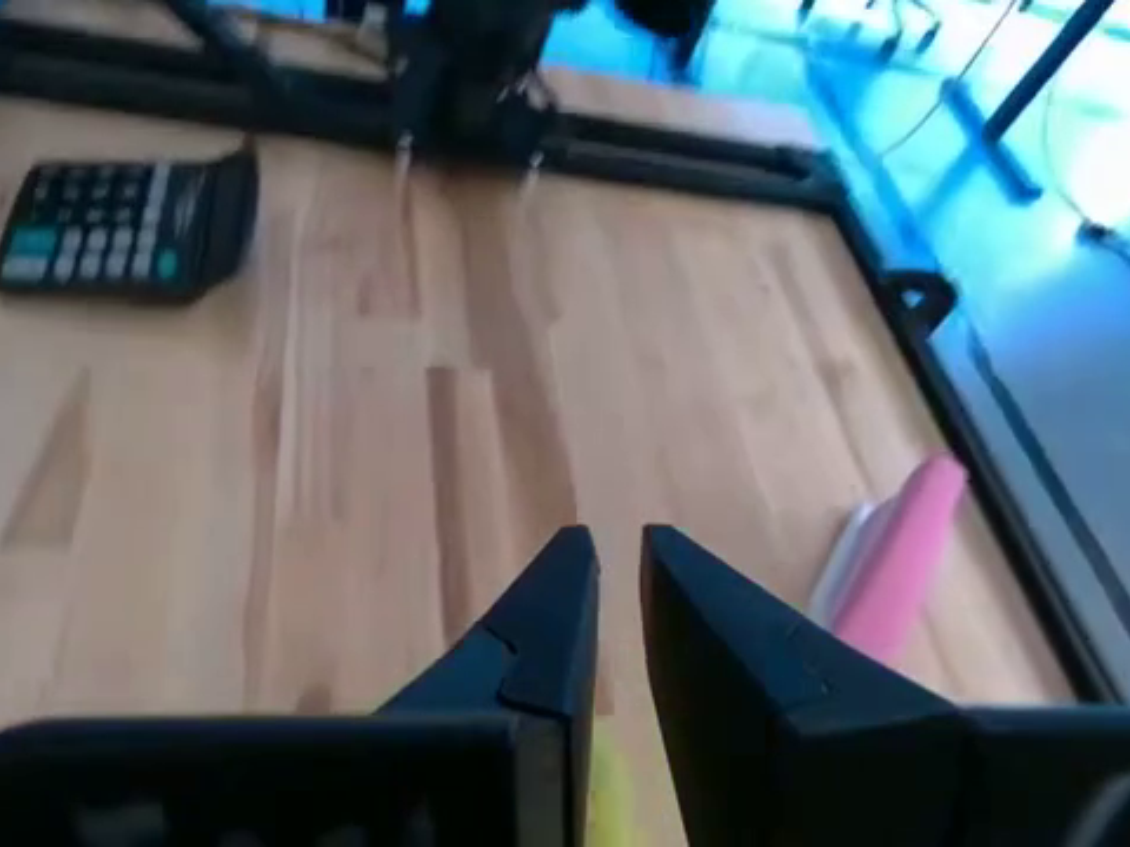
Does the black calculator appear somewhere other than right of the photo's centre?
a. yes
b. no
a. yes
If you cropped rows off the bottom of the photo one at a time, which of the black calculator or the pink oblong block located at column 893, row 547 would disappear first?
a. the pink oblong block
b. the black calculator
a. the pink oblong block
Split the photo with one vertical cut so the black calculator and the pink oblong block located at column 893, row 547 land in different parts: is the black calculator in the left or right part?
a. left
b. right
a. left
